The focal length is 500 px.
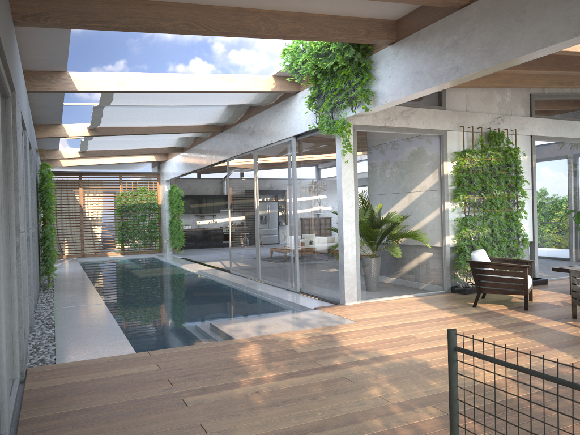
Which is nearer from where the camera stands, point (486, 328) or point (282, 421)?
point (282, 421)

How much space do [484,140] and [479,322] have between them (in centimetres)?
378

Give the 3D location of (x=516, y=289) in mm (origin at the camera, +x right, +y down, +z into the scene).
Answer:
(3009, 950, 6662)

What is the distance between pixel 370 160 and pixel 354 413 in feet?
15.8

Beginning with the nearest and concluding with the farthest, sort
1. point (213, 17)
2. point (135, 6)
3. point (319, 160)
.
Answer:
point (135, 6) < point (213, 17) < point (319, 160)

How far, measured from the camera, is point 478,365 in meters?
4.36

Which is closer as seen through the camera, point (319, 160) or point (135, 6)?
point (135, 6)

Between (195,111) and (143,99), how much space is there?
2.10 metres

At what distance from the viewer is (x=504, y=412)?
10.9 ft

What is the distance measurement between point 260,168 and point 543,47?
6539 millimetres

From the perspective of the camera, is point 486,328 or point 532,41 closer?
point 532,41

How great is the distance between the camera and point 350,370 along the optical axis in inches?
169

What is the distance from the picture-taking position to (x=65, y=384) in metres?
4.13

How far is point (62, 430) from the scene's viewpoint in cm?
323

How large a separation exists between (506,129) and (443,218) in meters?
2.07

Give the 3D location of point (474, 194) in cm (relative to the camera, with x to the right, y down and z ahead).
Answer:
(305, -38, 828)

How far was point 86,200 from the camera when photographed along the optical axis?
61.8ft

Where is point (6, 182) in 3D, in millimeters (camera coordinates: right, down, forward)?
(-2301, -287, 4078)

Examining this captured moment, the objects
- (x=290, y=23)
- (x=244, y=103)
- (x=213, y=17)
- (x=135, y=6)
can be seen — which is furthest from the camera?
(x=244, y=103)

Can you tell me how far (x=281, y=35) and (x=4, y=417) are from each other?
4.32m

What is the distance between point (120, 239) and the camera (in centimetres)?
1866

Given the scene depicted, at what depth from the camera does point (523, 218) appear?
8781 millimetres

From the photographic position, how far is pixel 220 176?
2240 centimetres
